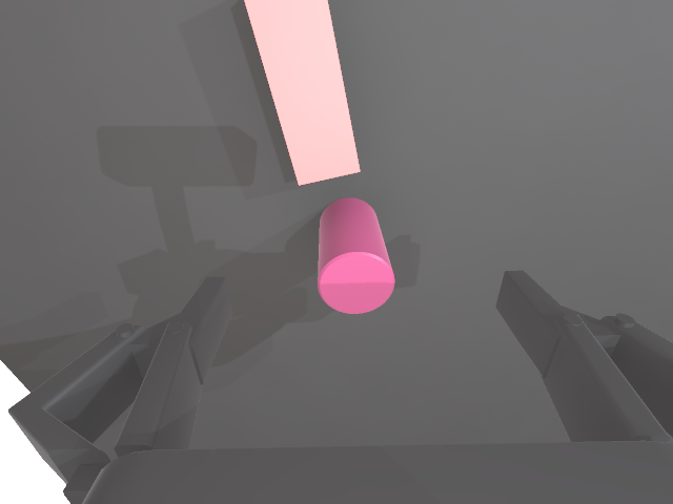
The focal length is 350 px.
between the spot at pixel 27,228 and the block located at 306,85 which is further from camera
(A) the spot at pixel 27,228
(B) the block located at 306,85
(A)

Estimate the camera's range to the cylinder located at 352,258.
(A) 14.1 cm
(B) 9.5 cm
(A)

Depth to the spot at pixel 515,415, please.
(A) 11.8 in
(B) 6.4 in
(A)

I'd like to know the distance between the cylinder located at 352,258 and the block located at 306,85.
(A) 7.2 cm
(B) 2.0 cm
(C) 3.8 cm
(A)

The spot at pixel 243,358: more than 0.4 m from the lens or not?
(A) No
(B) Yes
(A)

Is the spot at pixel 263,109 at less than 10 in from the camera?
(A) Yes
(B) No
(A)

